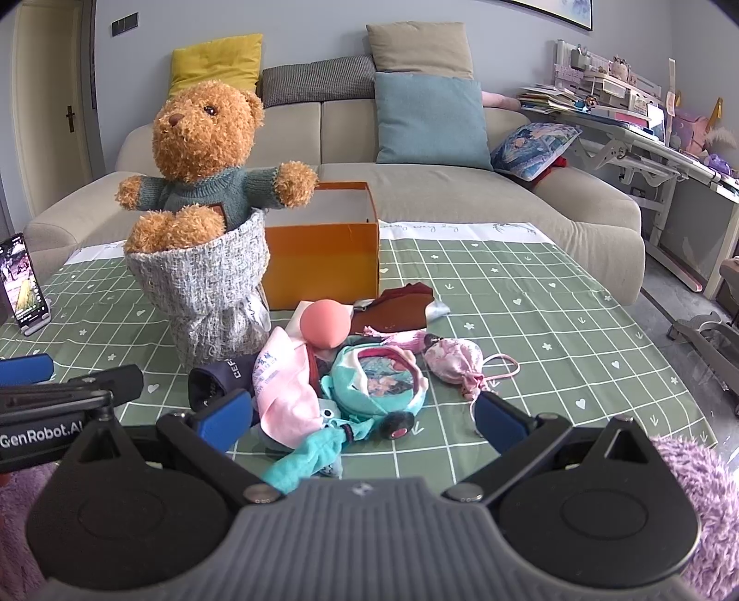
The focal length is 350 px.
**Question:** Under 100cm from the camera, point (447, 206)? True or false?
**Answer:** true

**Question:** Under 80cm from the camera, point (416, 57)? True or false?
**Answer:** false

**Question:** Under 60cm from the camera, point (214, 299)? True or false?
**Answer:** true

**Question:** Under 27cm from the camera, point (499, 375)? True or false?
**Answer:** false

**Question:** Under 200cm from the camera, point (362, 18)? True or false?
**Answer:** true

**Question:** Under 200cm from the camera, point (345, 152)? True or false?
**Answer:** true

